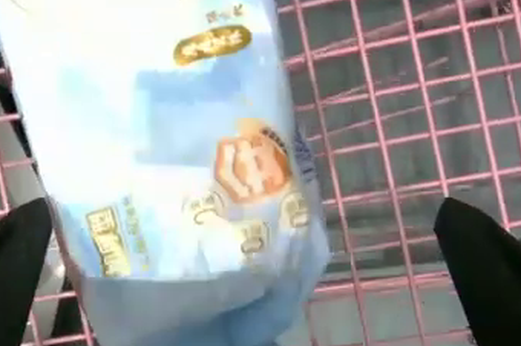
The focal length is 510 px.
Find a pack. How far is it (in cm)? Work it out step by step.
Position in the image: (172, 158)
Edge pixels: (42, 180), (294, 120)
Span in pixels = sqrt((294 - 42)^2 + (180 - 120)^2) = 259 px
Physical span ≈ 7.1 cm
Depth = focal length * physical span / span in pixels = 510 * 7.1 / 259 = 14.0 cm
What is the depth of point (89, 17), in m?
0.138
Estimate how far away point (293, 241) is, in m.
0.138
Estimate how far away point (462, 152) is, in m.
0.795
